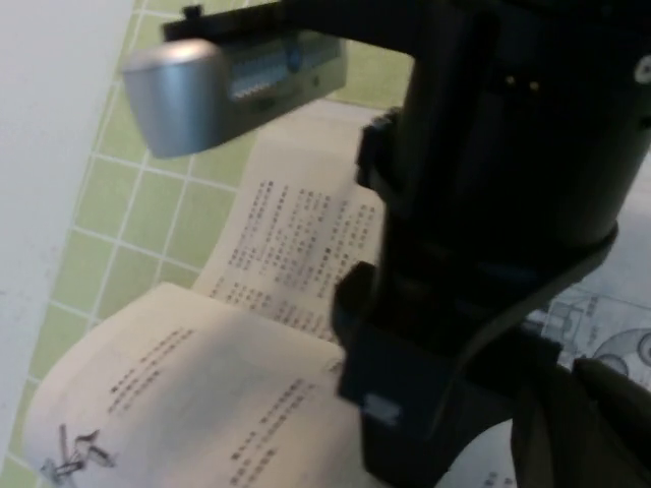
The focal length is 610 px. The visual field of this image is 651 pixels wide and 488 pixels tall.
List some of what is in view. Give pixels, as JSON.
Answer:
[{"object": "flat text page", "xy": [295, 244]}]

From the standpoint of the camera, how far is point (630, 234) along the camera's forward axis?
234 mm

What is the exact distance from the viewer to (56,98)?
382 millimetres

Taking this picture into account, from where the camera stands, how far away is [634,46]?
108mm

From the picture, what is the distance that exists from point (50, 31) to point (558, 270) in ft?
1.13

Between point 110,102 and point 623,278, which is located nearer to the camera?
point 623,278

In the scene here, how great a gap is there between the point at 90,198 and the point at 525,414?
36.8 cm

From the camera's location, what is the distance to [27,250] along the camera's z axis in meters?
0.38

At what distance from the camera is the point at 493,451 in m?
0.22

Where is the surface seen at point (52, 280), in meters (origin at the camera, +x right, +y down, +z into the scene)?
(-0.174, 0.018, 0.400)

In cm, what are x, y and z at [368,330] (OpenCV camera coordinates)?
(1.0, 1.6, 12.5)

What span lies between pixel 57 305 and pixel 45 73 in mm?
148

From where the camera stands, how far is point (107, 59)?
40.7 cm

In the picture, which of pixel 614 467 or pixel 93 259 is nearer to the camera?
pixel 614 467

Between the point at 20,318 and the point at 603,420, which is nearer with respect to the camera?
the point at 603,420

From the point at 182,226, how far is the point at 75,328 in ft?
0.34

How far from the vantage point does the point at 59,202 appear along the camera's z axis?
39.4 cm

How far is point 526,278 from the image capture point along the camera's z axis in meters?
0.13
